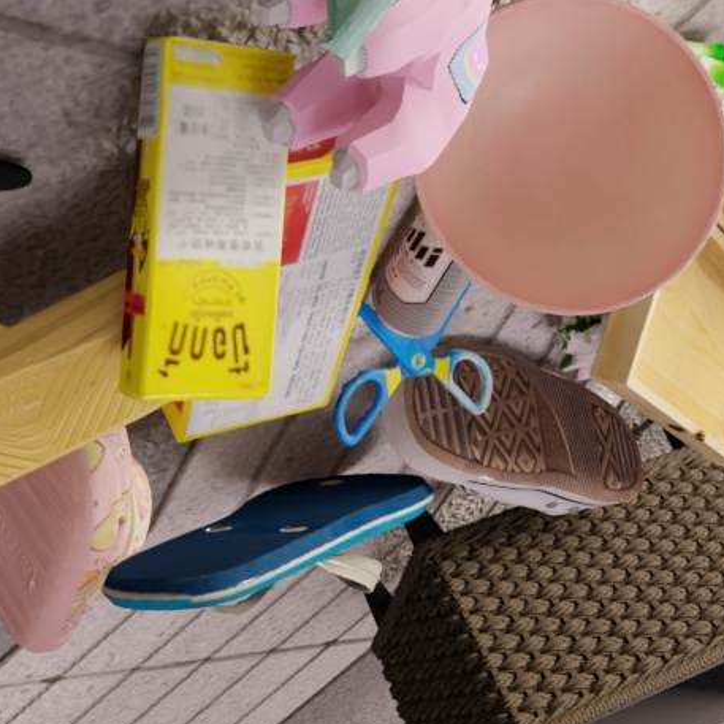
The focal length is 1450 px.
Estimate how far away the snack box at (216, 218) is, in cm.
60.9
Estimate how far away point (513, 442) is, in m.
0.928
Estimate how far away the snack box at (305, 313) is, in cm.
73.2
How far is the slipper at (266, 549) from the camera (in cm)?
82.6
